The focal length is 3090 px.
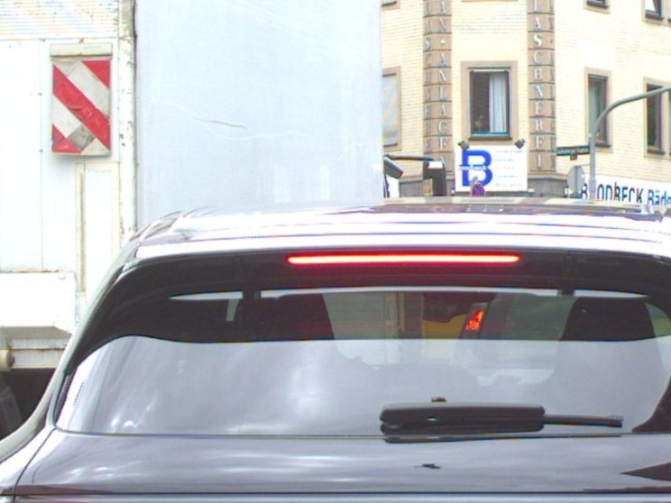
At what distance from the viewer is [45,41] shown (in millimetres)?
13307

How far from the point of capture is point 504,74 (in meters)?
74.3

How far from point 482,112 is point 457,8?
7.80ft

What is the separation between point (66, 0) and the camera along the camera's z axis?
13.3 metres

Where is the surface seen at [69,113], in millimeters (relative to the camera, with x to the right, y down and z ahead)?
(-1123, -580, 13153)

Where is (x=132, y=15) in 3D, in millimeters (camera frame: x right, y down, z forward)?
(-864, -997, 13231)

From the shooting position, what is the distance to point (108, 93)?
1321cm

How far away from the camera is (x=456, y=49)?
6917cm

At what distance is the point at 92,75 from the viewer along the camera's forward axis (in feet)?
43.0

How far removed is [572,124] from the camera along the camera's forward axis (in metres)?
68.9

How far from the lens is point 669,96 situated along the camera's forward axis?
2856 inches

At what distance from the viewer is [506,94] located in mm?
74305

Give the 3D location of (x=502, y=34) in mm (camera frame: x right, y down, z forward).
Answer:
(3732, -4807, 69074)
